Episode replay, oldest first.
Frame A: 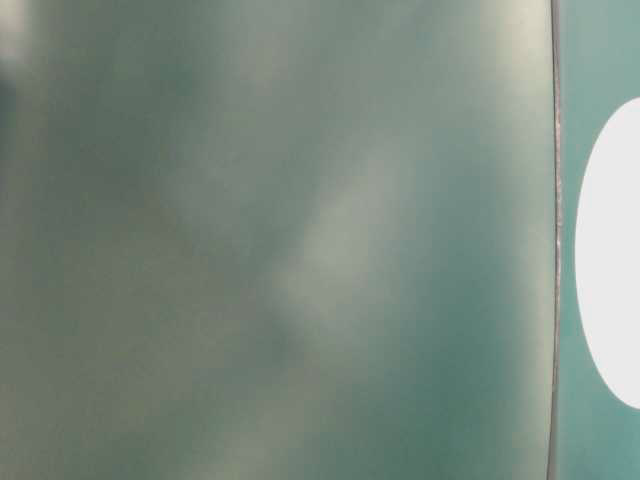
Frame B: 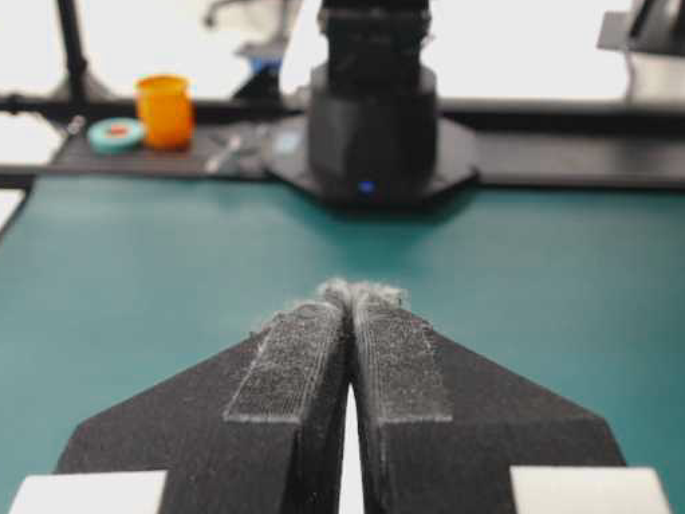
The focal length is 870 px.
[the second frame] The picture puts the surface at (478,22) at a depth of 118 centimeters.
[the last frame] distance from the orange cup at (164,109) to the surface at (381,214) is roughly 25 centimeters
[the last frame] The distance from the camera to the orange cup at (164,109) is 87 centimeters.
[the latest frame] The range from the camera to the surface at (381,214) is 78 centimeters.
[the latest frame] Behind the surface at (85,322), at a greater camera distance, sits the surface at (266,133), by 24 centimeters.
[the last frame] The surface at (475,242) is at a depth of 75 centimeters.
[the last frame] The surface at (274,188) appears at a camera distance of 83 centimeters.
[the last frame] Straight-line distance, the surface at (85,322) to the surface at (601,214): 46 centimeters.
